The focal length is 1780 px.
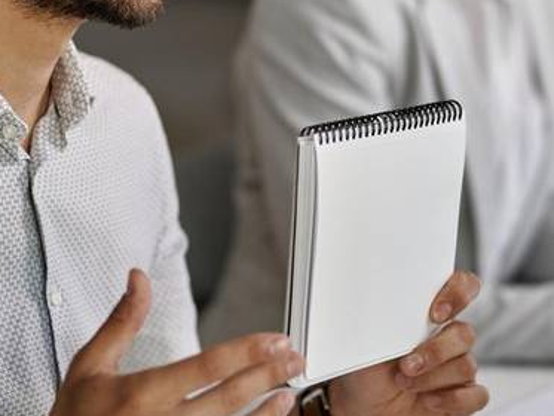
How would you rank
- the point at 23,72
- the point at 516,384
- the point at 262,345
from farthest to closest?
the point at 516,384, the point at 23,72, the point at 262,345

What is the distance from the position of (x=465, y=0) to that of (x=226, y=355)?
54.8 inches

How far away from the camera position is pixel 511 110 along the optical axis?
250cm

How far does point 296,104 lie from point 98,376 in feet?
3.66

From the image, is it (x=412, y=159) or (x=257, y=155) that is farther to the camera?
(x=257, y=155)

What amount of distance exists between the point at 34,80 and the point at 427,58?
0.97m

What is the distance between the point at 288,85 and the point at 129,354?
72 centimetres

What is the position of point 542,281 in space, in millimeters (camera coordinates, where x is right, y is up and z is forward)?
(385, -107, 2569)

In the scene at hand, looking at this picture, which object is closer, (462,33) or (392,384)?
(392,384)

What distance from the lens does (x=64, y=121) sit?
147 cm

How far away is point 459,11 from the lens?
243cm

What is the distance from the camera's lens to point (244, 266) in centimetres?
237

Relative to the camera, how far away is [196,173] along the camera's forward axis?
258cm

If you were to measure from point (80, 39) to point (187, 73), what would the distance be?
0.41 m

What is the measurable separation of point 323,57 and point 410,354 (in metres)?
0.87

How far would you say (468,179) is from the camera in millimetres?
2387

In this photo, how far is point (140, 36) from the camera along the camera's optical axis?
2.43 m

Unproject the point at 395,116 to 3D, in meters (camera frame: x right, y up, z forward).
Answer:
(0.08, 0.06, 1.25)

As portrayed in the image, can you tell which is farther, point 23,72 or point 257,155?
point 257,155

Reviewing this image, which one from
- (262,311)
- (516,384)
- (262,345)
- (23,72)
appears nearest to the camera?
(262,345)

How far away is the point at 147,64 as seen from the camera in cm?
247

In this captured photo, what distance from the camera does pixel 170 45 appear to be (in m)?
2.55

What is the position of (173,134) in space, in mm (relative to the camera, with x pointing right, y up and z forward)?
(-148, 105, 2540)
